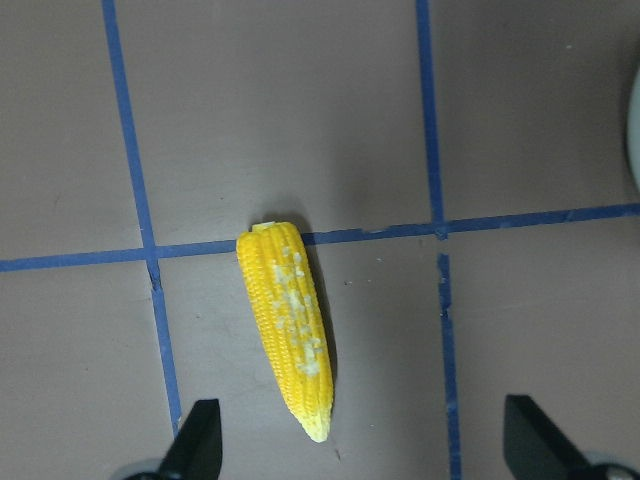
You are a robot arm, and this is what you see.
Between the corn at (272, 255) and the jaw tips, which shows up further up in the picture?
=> The corn at (272, 255).
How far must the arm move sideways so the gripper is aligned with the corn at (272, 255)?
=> 5.0 cm to the left.
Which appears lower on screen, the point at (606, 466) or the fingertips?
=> The point at (606, 466).
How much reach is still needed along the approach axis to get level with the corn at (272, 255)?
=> 17.9 cm.
